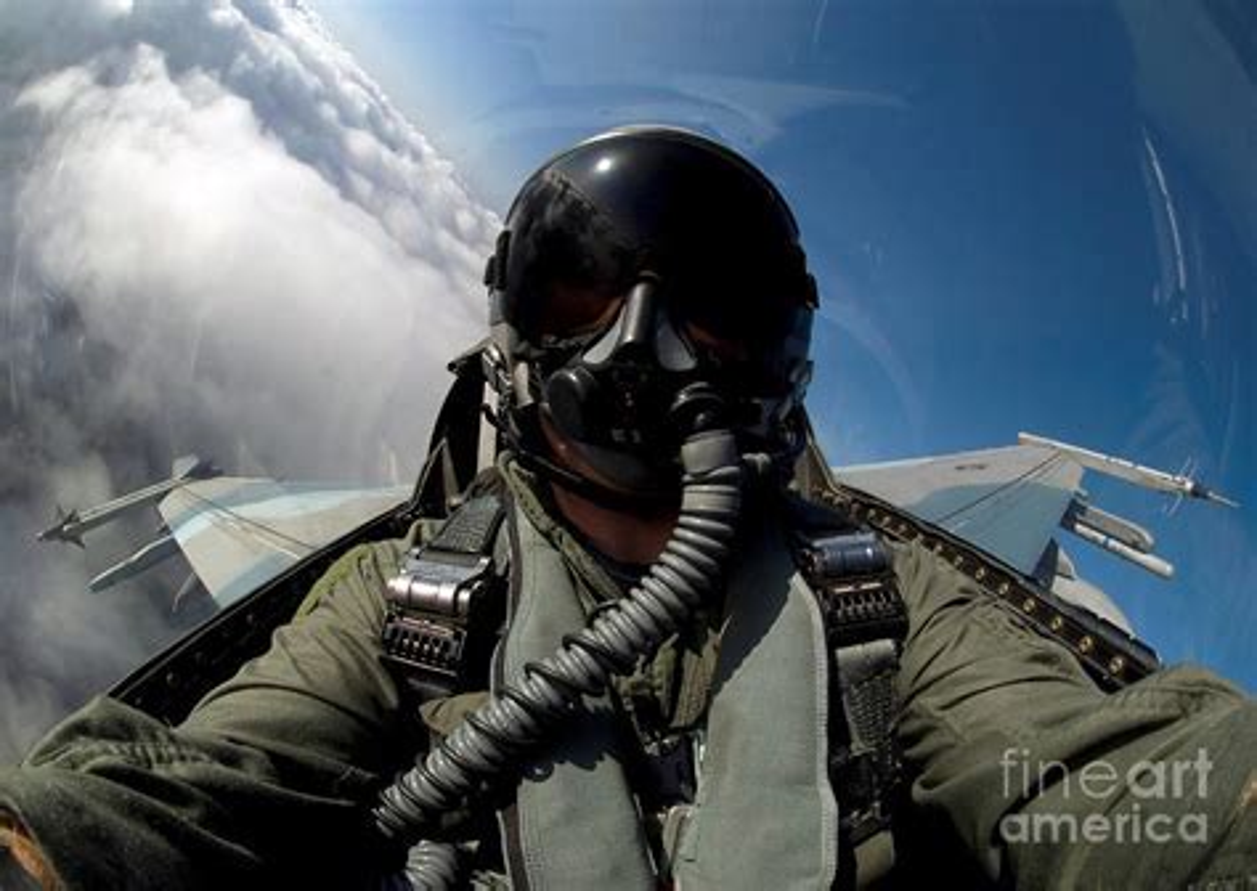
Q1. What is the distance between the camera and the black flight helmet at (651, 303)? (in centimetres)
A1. 70.6

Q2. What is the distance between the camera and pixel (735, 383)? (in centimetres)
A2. 73.3

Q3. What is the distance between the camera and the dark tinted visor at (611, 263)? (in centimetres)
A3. 72.6

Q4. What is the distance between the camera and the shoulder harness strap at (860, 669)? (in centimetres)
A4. 65.6

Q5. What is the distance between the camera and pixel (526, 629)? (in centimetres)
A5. 64.2

